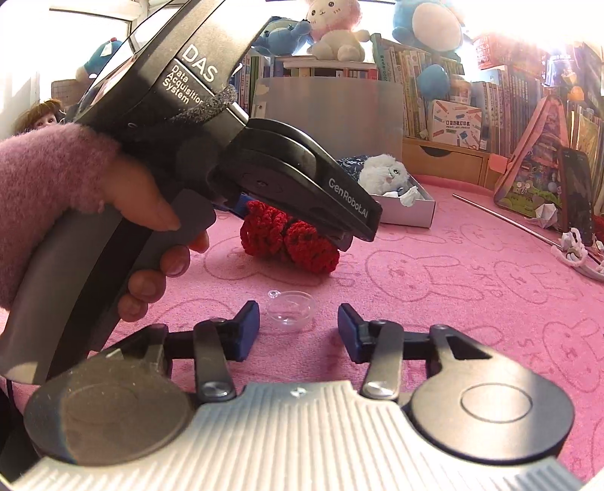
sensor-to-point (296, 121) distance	536 millimeters
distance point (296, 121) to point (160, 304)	469 millimeters
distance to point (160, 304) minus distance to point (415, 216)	-137 millimeters
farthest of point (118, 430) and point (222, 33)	point (222, 33)
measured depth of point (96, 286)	89 millimeters
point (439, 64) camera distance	489 millimeters
